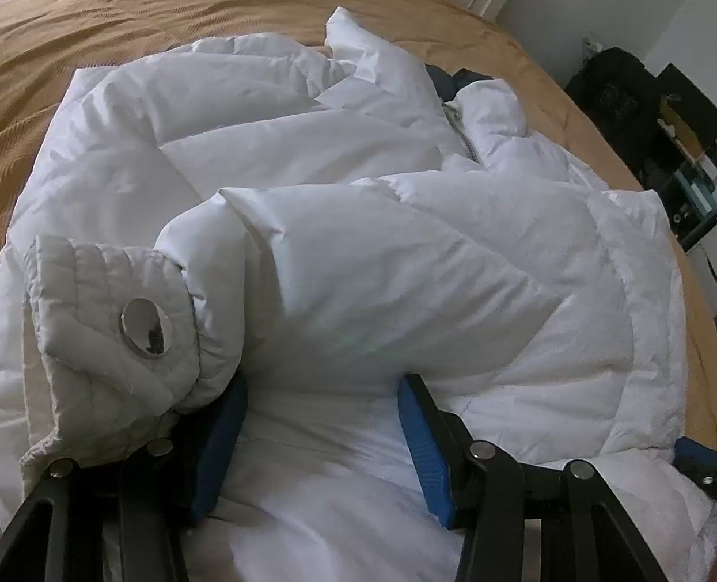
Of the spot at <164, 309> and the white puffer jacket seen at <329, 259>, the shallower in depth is the spot at <164, 309>.
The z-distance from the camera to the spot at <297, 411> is 12 cm.
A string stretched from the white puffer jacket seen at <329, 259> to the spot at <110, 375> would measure 7 cm.
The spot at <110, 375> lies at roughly 7 cm from the camera.
